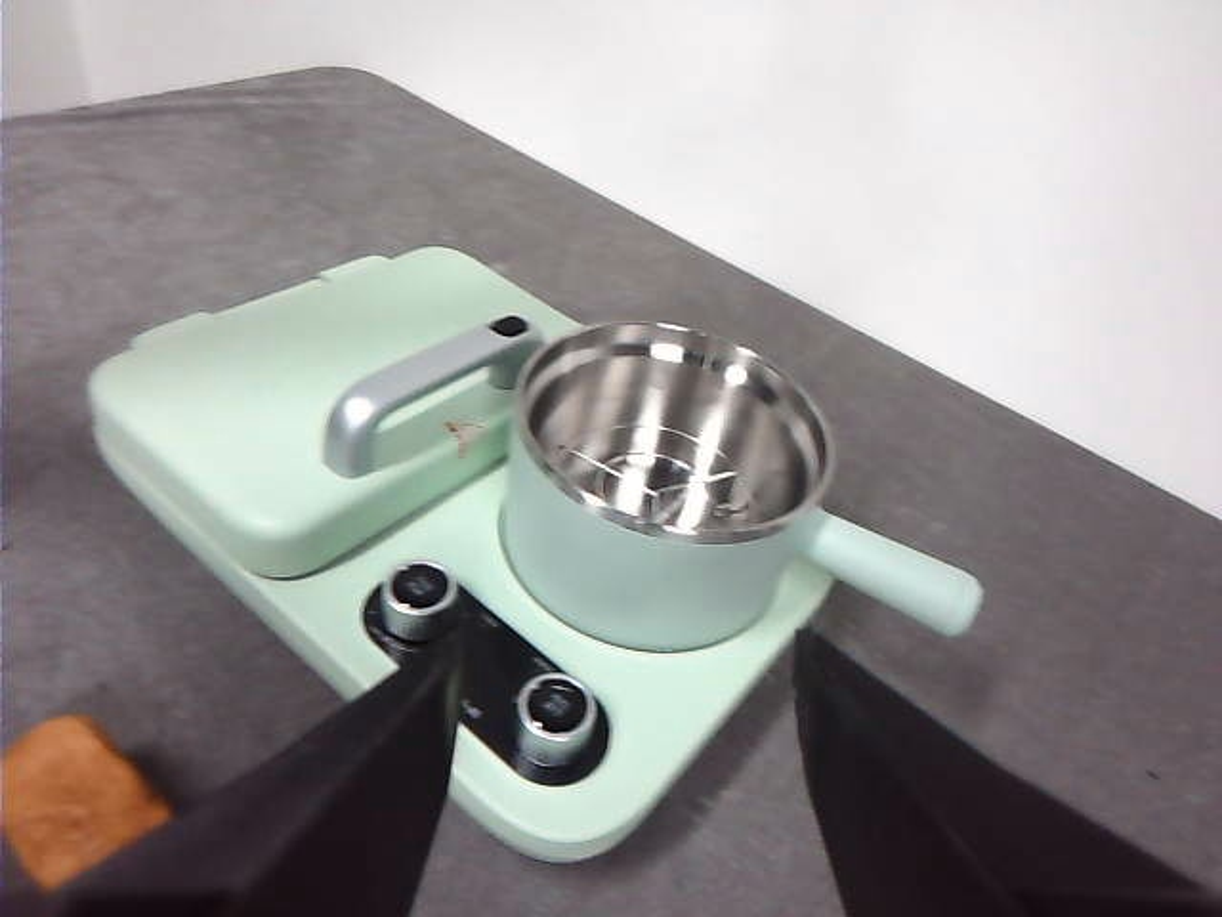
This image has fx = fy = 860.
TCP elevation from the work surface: 293 mm.
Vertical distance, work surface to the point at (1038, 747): 0 mm.
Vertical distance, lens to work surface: 395 mm.
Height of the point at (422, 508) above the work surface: 57 mm.
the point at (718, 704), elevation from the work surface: 55 mm.
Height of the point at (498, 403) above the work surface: 92 mm.
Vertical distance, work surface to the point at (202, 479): 87 mm.
